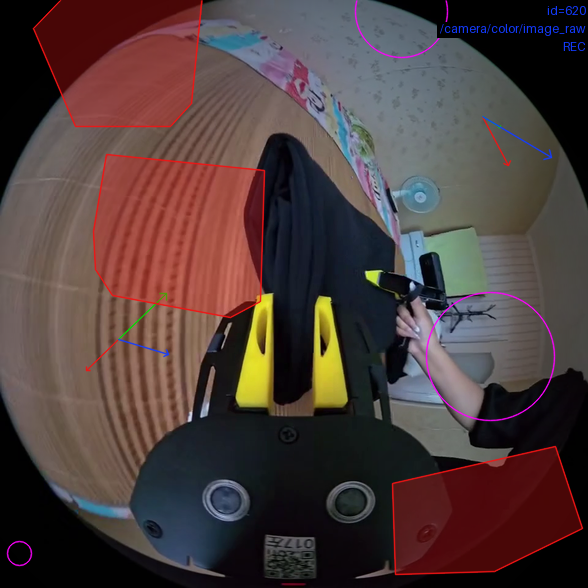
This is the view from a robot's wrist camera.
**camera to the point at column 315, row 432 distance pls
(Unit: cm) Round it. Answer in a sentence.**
Looking through the camera, the point at column 315, row 432 is about 5 cm away.

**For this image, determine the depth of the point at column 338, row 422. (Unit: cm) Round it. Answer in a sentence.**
Looking through the camera, the point at column 338, row 422 is about 5 cm away.

